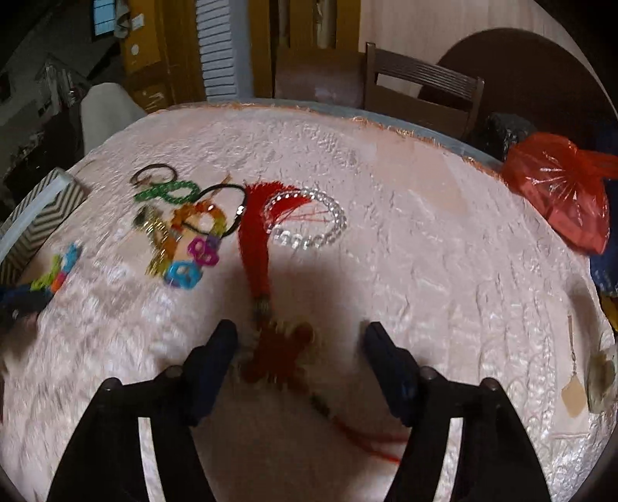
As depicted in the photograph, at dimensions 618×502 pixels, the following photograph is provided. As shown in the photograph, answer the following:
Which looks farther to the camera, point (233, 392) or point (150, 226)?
point (150, 226)

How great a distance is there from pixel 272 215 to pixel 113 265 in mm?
137

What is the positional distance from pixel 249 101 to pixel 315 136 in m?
0.262

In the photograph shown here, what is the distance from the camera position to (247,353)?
114 millimetres

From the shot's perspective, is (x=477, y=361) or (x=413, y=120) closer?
(x=477, y=361)

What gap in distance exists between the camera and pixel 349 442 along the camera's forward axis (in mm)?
86

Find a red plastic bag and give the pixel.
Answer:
(560,192)

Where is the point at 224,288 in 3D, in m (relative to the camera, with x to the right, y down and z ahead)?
(-0.044, 0.015, 0.138)

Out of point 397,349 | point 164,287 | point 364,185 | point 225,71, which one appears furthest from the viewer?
point 225,71

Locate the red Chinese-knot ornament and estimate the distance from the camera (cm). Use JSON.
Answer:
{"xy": [280, 355], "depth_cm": 11.2}

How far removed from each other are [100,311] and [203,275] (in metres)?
0.088

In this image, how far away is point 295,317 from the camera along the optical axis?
127 millimetres

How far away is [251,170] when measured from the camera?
22.0 cm

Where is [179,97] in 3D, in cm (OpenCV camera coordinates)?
(-56.4, -79.4, 81.1)

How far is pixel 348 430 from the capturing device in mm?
89

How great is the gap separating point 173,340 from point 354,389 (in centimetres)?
10.1

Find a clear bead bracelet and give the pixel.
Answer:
(305,219)

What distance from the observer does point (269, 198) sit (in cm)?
18.9

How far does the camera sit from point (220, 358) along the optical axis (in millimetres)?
89

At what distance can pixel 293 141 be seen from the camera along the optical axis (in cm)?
26.0
